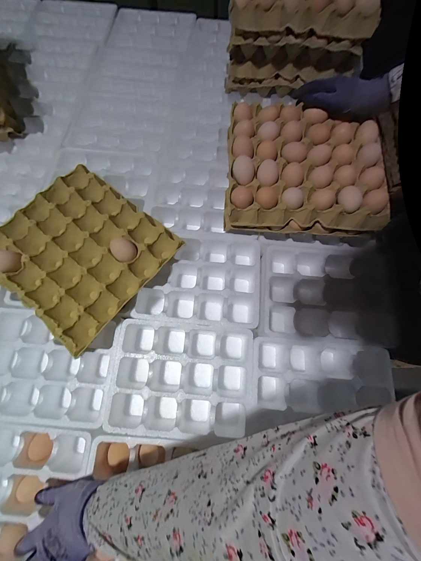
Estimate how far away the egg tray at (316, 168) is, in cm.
46.4
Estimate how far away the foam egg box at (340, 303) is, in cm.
48.0
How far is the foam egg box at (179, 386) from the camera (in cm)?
43.7
